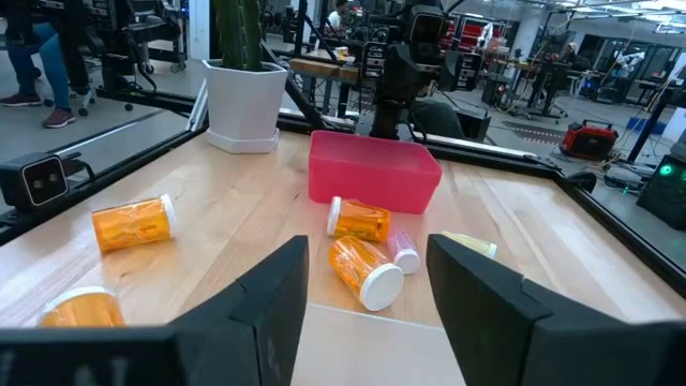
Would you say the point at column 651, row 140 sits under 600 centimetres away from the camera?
yes
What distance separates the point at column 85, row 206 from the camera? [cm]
38.8
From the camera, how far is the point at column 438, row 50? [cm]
52.8
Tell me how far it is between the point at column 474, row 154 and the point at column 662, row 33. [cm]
485.0
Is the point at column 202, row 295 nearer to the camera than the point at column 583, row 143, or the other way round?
point at column 202, row 295
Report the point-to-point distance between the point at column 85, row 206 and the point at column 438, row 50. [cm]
51.9
